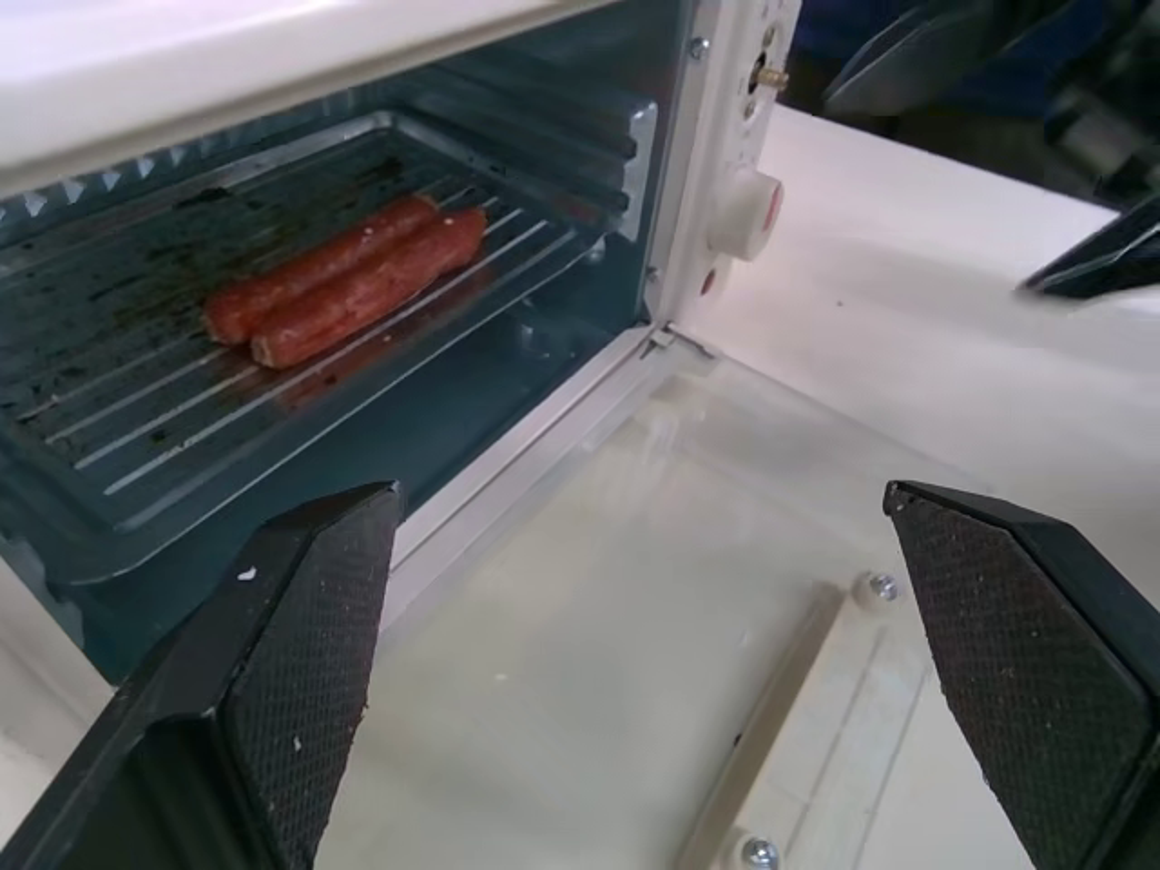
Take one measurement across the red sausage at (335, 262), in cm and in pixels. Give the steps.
Real size ≈ 9.5 cm
Endpoints: (206, 329), (437, 211)
Size in the image = √((437 − 206)² + (329 − 211)²) = 259 px
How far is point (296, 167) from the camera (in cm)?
31.6
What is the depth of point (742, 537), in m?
0.284
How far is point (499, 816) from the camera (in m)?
0.206
